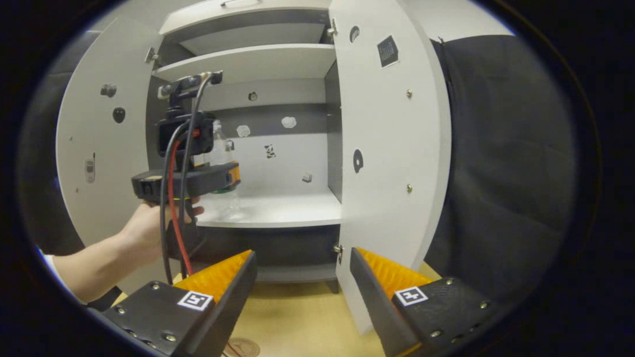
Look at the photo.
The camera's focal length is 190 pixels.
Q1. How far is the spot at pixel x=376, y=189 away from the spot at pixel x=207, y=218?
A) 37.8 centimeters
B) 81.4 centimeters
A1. A

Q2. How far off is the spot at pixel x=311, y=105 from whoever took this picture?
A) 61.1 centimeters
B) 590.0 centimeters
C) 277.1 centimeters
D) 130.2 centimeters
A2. A

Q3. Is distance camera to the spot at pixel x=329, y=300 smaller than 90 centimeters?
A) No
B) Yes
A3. B

